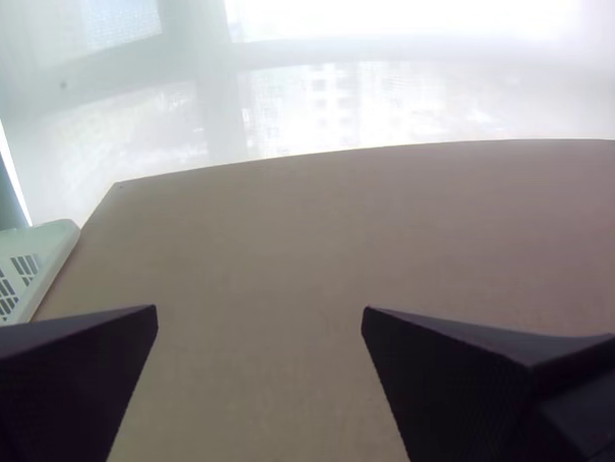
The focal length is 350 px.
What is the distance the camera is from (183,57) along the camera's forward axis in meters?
0.593

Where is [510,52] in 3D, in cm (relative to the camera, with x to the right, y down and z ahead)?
(50.7, -41.8, 66.3)

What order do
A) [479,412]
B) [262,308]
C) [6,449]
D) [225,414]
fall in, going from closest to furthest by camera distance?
[6,449] < [479,412] < [225,414] < [262,308]

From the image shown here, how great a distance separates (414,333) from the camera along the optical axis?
83mm

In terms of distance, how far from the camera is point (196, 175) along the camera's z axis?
537 mm

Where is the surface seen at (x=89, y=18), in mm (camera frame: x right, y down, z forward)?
(-417, -429, 505)

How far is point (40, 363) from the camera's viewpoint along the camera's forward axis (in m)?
0.045

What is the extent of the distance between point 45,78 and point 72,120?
0.395 feet

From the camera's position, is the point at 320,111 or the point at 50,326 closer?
the point at 50,326

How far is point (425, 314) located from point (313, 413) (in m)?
0.121

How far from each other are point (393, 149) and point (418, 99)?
0.717 ft

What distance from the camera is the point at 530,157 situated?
0.535 meters

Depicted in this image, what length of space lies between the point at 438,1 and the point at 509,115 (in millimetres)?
331

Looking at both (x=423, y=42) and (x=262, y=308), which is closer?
(x=262, y=308)

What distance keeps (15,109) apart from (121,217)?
0.486m

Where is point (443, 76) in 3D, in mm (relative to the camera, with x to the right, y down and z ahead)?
(311, -334, 684)

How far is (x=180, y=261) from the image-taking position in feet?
1.138

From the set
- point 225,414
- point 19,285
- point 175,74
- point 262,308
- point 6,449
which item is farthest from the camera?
point 175,74

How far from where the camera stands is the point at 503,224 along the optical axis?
1.202 feet

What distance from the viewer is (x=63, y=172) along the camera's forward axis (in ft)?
2.160

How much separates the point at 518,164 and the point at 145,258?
57.5 cm

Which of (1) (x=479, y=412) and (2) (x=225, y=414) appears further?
(2) (x=225, y=414)

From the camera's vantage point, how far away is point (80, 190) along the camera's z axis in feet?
2.258
